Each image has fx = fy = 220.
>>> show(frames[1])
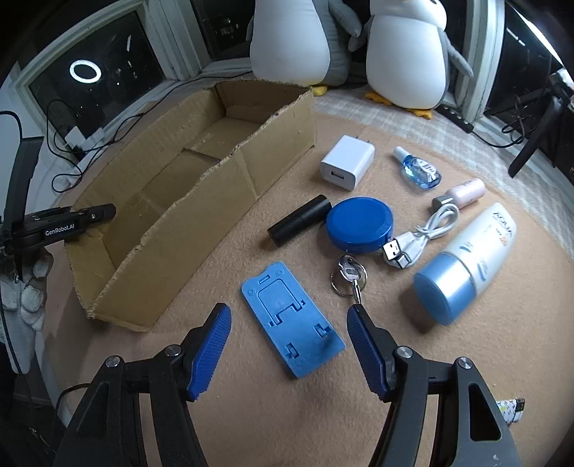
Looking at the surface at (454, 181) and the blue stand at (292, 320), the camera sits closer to the blue stand at (292, 320).
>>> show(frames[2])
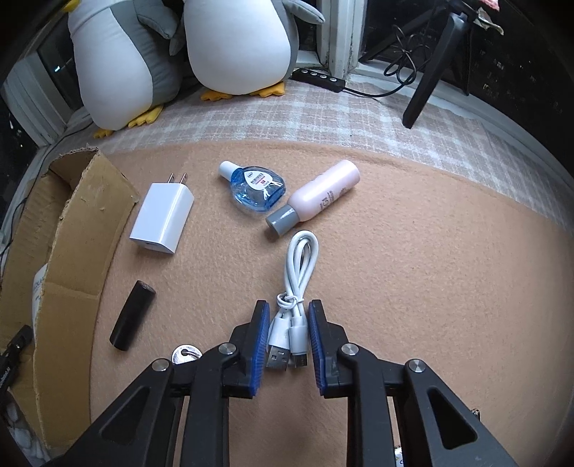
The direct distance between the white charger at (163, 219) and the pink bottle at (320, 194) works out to 10.5cm.
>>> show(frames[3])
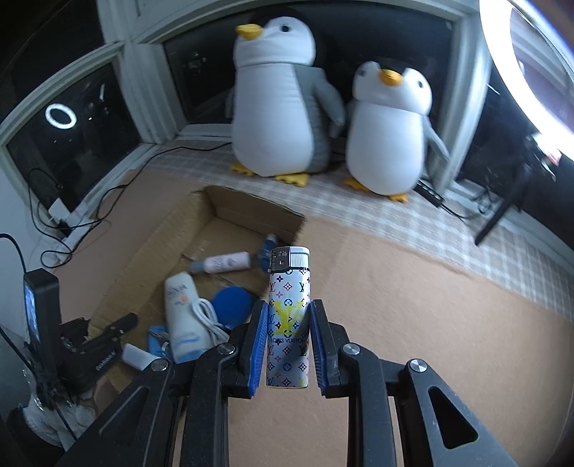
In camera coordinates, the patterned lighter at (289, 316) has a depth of 11.0cm.
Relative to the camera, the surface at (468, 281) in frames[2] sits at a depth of 12.7cm.
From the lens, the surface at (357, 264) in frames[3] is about 26.4cm away.
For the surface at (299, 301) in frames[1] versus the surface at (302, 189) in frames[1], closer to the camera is the surface at (299, 301) in frames[1].
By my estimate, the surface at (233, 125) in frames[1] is 25.3cm from the camera.
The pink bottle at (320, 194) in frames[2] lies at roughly 13.6cm from the camera.
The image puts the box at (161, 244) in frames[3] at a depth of 25.5cm.
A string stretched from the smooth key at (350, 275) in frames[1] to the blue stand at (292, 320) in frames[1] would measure 4.9cm.
